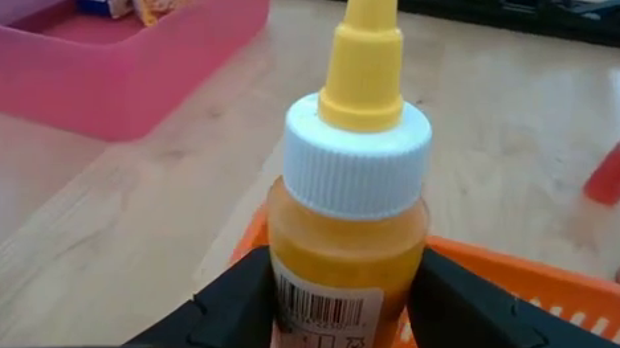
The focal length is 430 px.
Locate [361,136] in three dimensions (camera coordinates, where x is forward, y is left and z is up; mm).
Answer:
(72, -8, 6)

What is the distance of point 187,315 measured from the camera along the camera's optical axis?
6.8cm

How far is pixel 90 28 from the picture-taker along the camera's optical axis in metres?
0.387

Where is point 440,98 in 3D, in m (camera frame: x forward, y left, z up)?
(0.334, -0.100, 0.058)

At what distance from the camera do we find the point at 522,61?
1.305ft

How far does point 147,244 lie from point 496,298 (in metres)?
0.173

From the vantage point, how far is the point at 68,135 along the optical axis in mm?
267

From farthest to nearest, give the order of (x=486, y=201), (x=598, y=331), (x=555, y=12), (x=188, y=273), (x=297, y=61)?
(x=555, y=12) > (x=297, y=61) > (x=486, y=201) > (x=188, y=273) > (x=598, y=331)

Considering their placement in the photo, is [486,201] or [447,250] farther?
[486,201]

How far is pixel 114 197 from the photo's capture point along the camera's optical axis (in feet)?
0.750

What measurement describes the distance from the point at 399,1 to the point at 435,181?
0.288 meters

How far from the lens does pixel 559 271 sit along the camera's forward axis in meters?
0.137

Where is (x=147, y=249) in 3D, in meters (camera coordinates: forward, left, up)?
(0.203, 0.078, -0.036)

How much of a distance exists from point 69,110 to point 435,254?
243 mm

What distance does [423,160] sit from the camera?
76mm

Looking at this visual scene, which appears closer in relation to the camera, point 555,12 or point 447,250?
point 447,250

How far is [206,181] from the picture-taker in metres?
0.243

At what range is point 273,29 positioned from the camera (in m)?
0.415

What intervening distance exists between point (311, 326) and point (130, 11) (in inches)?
16.17

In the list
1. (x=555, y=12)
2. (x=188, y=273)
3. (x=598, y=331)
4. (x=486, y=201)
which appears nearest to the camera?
(x=598, y=331)

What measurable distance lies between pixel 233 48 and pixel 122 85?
0.145 metres

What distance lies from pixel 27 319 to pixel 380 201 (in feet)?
0.561
